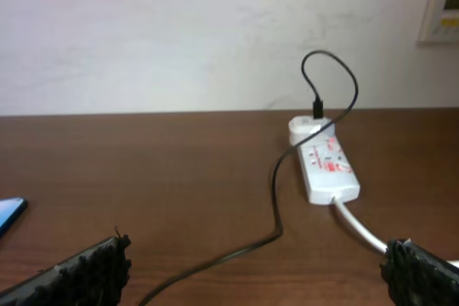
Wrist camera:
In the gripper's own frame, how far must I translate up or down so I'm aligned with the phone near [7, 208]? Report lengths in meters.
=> Down by 0.139 m.
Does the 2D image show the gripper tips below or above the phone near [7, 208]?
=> Below.
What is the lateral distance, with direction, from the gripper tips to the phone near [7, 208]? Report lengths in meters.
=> Left by 0.321 m.
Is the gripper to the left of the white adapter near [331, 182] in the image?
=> Yes.
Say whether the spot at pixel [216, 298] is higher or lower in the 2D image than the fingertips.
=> Lower.
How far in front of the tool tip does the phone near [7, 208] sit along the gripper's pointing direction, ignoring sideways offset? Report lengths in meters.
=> Approx. 0.212 m.
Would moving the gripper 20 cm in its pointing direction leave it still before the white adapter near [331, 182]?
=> Yes.
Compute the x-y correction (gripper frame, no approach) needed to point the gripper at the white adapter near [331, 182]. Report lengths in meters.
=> Right by 0.093 m, then down by 0.112 m.
